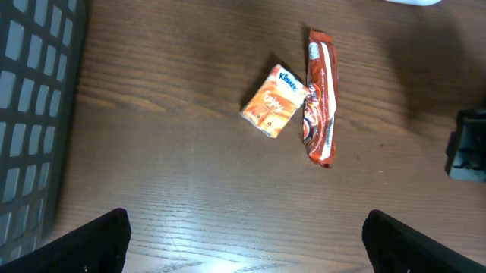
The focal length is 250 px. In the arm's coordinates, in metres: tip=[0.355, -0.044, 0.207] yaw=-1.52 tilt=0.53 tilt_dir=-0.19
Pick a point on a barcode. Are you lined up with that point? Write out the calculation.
Barcode: at (331, 121)
Spot straight below the gripper: (220, 173)
Error right in the picture ≈ 0.133 m
Error up in the picture ≈ 0.065 m
Picture right, in the arm's axes = (cos(yaw), sin(yaw)) = (cos(-1.52), sin(-1.52)) = (0.051, -0.999)
Picture up, in the arm's axes = (-sin(yaw), cos(yaw)) = (0.999, 0.051)
Move = error right × picture right + error up × picture up = 0.133 × (0.051, -0.999) + 0.065 × (0.999, 0.051) = (0.072, -0.130) m
Goal = tip + move = (0.355, -0.044) + (0.072, -0.130) = (0.427, -0.174) m
Length of the move = √(0.072² + (-0.130)²) = 0.149 m
Lined up (within 0.02 m)? 0.149 ≥ 0.02, so no
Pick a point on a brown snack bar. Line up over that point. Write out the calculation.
Brown snack bar: at (321, 99)
Spot straight below the gripper: (220, 173)
Error right in the picture ≈ 0.121 m
Error up in the picture ≈ 0.093 m
Picture right, in the arm's axes = (cos(yaw), sin(yaw)) = (cos(-1.52), sin(-1.52)) = (0.051, -0.999)
Picture up, in the arm's axes = (-sin(yaw), cos(yaw)) = (0.999, 0.051)
Move = error right × picture right + error up × picture up = 0.121 × (0.051, -0.999) + 0.093 × (0.999, 0.051) = (0.099, -0.116) m
Goal = tip + move = (0.355, -0.044) + (0.099, -0.116) = (0.454, -0.160) m
Length of the move = √(0.099² + (-0.116)²) = 0.153 m
Lined up before the move (within 0.02 m)? 0.153 ≥ 0.02, so no
